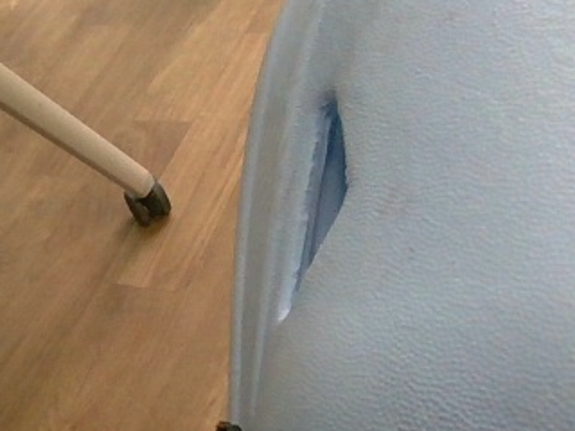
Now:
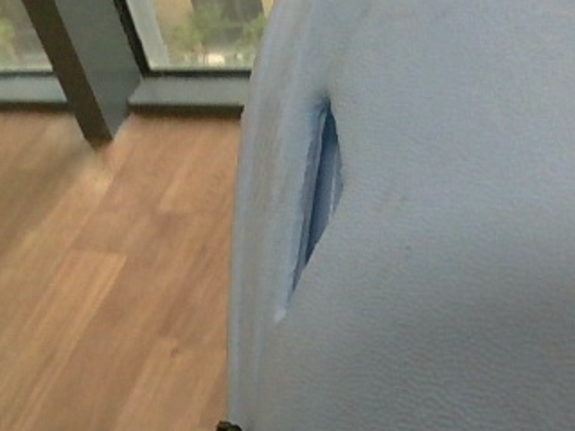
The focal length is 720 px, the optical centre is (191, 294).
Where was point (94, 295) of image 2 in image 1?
hidden
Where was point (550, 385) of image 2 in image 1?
moved
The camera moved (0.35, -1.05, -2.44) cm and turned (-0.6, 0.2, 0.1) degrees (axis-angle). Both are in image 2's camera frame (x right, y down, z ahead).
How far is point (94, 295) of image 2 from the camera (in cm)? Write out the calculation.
Same point in image 1: hidden, so can't triangulate
Depth by eye ≈ 103.6 cm
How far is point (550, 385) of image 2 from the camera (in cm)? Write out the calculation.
Same point in image 1: it moved, so can't triangulate
Depth by eye ≈ 6.3 cm
